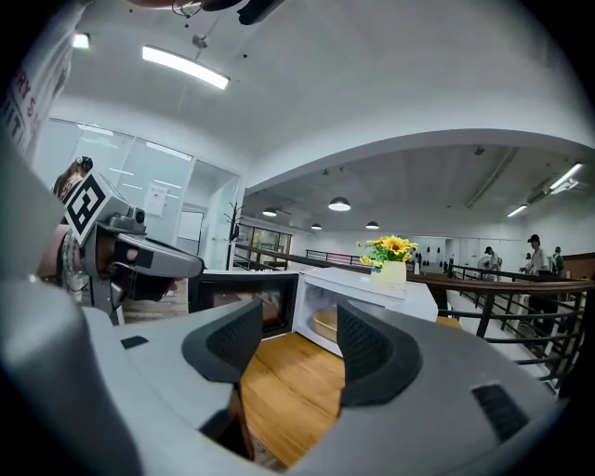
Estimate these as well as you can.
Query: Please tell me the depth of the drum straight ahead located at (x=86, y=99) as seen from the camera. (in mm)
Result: not in the image
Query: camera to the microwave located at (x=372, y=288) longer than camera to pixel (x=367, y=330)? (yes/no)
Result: yes
